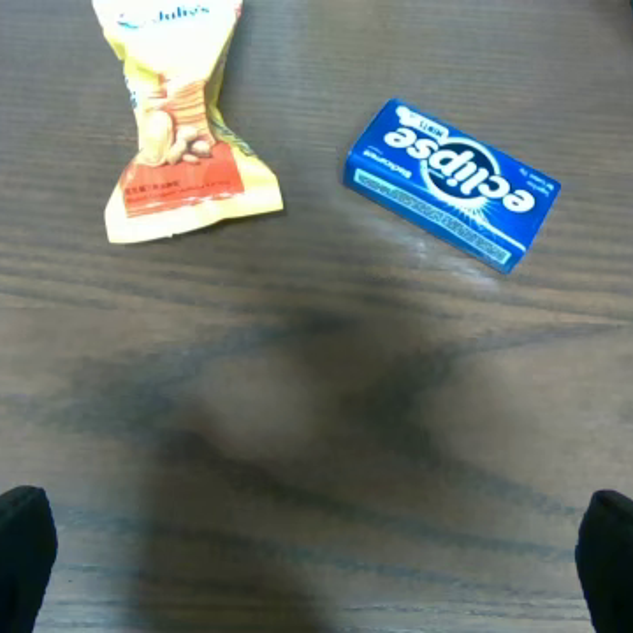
Query: Suppose you drive the end effector forward by 9 inches. Would you still come up short of the blue Eclipse gum box located at (435,174)?
Result: No
Query: What's the remaining forward stroke to the yellow-orange snack packet located at (196,178)? Tell me briefly.
Result: The yellow-orange snack packet located at (196,178): 5.5 inches.
Query: Lateral offset, tool tip to the blue Eclipse gum box located at (435,174)? Tell me briefly.
Result: Close to 1.8 inches to the right.
Query: In the left-right direction, how far is the yellow-orange snack packet located at (196,178) from the fingers? Tell me briefly.
Result: 1.7 inches to the left, more or less.
